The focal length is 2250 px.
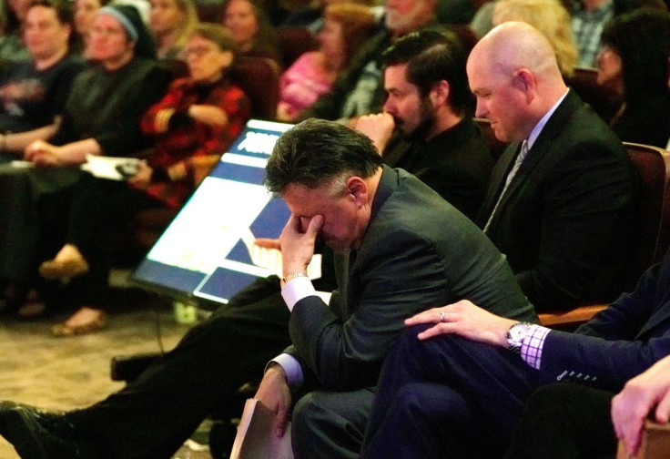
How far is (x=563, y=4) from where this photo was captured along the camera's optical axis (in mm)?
8945

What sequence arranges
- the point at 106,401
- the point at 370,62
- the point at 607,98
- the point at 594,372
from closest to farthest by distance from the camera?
1. the point at 594,372
2. the point at 106,401
3. the point at 607,98
4. the point at 370,62

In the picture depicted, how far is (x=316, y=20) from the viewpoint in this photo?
39.8ft

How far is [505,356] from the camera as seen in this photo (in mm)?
3963

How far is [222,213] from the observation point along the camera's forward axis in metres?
6.65

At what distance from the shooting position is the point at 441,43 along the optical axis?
615 centimetres

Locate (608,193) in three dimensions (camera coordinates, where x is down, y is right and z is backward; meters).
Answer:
(-0.08, 0.63, -5.20)

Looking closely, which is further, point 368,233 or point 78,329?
point 78,329

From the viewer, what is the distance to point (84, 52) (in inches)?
425

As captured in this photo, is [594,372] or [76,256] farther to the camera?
[76,256]

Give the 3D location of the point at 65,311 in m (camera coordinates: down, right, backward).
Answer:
(0.35, -1.13, -9.43)

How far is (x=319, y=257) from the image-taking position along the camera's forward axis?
19.0ft

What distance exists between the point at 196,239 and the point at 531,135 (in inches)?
59.2

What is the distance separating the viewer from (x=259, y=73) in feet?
28.6

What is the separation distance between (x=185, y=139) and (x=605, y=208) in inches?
148

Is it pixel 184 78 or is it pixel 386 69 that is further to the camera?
pixel 184 78

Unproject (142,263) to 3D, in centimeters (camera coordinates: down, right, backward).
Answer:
(10, -59, -685)

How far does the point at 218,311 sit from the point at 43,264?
3.16m

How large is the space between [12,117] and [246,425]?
597 cm

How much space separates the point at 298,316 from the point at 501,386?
0.62m

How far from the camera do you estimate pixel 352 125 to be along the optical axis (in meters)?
6.99

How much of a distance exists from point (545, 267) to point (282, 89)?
4.87 metres

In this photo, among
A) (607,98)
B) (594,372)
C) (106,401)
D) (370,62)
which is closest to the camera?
(594,372)
